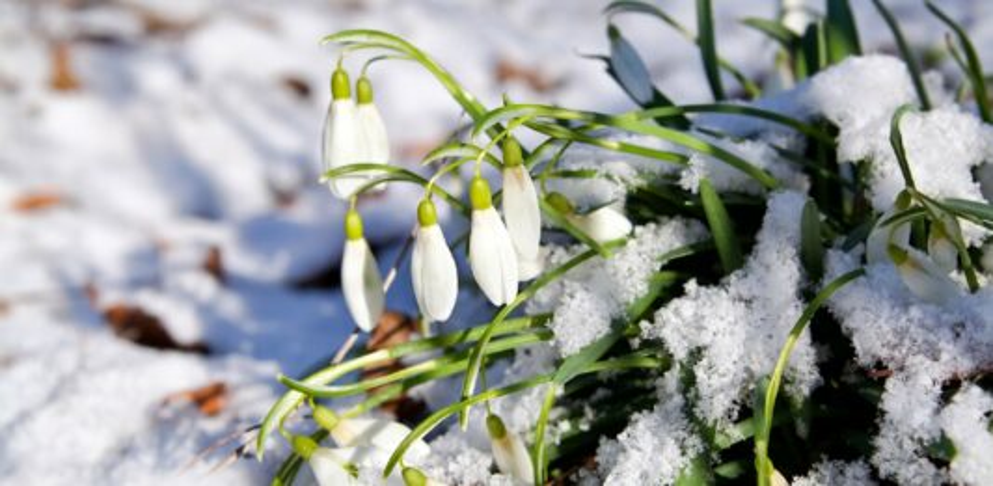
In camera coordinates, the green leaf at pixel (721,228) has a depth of 36.6cm.
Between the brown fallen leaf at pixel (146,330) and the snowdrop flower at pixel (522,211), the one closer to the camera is the snowdrop flower.
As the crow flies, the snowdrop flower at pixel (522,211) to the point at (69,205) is 37.9cm.
